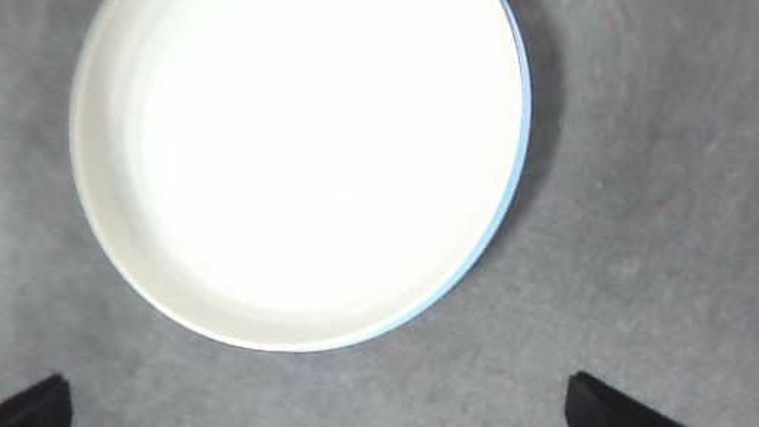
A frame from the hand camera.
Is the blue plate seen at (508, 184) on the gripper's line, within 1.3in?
No.
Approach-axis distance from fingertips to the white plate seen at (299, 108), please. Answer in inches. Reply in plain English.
8.4in or so.
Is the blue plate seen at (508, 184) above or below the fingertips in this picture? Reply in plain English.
In the picture, the blue plate seen at (508, 184) is above the fingertips.
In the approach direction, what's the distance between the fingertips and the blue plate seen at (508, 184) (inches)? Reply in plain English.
The blue plate seen at (508, 184): 5.8in.
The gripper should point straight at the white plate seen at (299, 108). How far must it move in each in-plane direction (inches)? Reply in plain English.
Adjust 0.4in left and 0.5in up.
